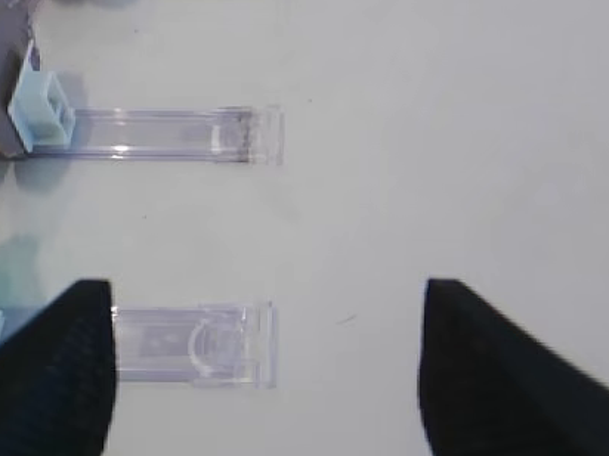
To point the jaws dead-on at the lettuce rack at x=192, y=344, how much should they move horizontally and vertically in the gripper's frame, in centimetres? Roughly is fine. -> left 3 centimetres and down 13 centimetres
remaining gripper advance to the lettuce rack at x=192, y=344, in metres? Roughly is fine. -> 0.18 metres
